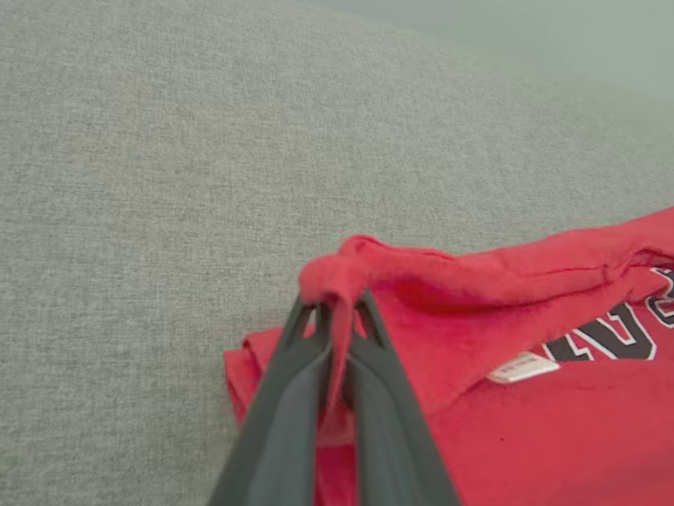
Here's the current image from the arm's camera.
farther one between the surface at (563, 131) and the surface at (228, 263) ... surface at (563, 131)
farther one between the surface at (497, 25) and the surface at (554, 92) ... surface at (497, 25)
farther one between the surface at (286, 232) and the surface at (510, 194) ... surface at (510, 194)
depth of the surface at (340, 42) (cm) ... 31
the surface at (286, 232) / the surface at (228, 263) distance (cm) ... 3
Euclidean the surface at (340, 42)–the surface at (510, 194) (cm) ... 16
